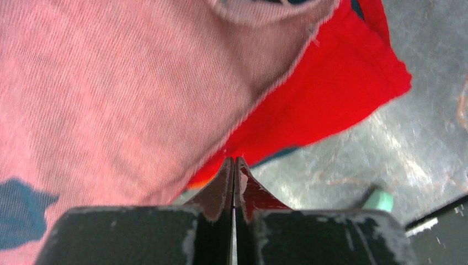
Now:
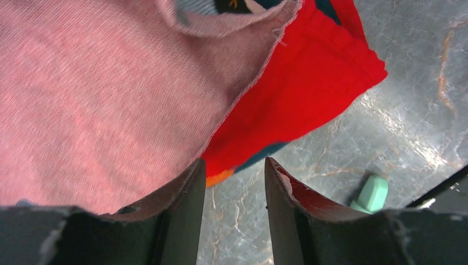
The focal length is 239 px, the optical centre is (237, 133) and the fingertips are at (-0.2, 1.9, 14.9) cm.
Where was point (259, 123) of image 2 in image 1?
[277, 123]
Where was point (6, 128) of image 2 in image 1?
[5, 97]
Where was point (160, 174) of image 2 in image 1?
[167, 166]
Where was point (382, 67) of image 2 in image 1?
[408, 79]
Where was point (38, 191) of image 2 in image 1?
[33, 170]
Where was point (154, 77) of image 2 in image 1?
[177, 61]
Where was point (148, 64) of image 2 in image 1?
[172, 44]
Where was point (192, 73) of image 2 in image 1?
[219, 60]
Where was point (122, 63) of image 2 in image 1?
[144, 41]
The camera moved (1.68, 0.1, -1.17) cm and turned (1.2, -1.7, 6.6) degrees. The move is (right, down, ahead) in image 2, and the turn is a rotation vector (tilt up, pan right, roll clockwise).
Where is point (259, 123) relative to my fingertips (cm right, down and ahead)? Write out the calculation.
Match in image 1: (277, 123)
Lens distortion: small
With the camera's turn undone = (277, 123) rotated by (-1.2, 1.7, -6.6) degrees = (283, 123)
Disparity in x = 283 − 259 = 24 px
Pixels from centre = 283 − 237 = 46 px
Depth = (focal length × move right − pixels from centre × move ahead) ÷ disparity = (239 × 1.68 − 46 × (-1.17)) ÷ 24 = (401.52 − (-53.82)) ÷ 24 = 455.34 ÷ 24 = 19.0 cm
Right of the camera = (x − centre x) × depth ÷ focal length = (259 − 237) × 19.0 ÷ 239 = 1.7 cm
Down from the camera = (y − centre y) × depth ÷ focal length = (123 − 133) × 19.0 ÷ 239 = -0.8 cm
From the fingertips = (right, down, depth) − fingertips = (1.7, -0.8, 19.0) − (-0.2, 1.9, 14.9) = (1.9, -2.7, 4.1) cm
Between the fingers? no
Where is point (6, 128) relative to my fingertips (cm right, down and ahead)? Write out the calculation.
Match in image 1: (5, 97)
Lens distortion: small
With the camera's turn undone = (5, 97) rotated by (-1.2, 1.7, -6.6) degrees = (17, 129)
Disparity in x = 17 − 6 = 11 px
Pixels from centre = 17 − 237 = -220 px
Depth = (focal length × move right − pixels from centre × move ahead) ÷ disparity = (239 × 1.68 − (-220) × (-1.17)) ÷ 11 = (401.52 − 257.4) ÷ 11 = 144.12 ÷ 11 = 13.1 cm
Right of the camera = (x − centre x) × depth ÷ focal length = (6 − 237) × 13.1 ÷ 239 = -12.7 cm
Down from the camera = (y − centre y) × depth ÷ focal length = (128 − 133) × 13.1 ÷ 239 = -0.3 cm
From the fingertips = (right, down, depth) − fingertips = (-12.7, -0.3, 13.1) − (-0.2, 1.9, 14.9) = (-12.5, -2.2, -1.8) cm
Between the fingers? no
